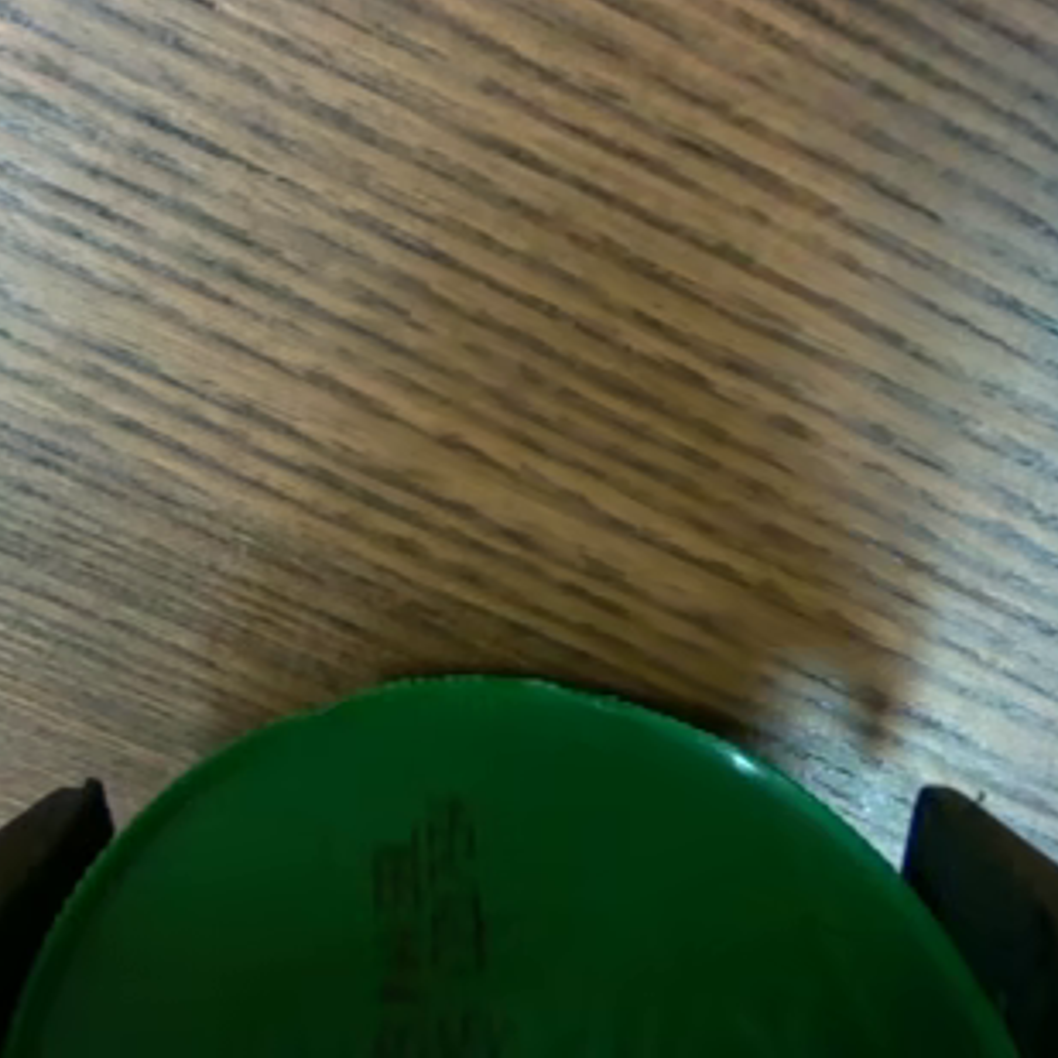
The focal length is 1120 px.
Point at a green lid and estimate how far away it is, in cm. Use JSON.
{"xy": [477, 867], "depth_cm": 7.7}
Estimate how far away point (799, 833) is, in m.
0.081
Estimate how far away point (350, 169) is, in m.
0.079
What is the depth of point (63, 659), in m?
0.104
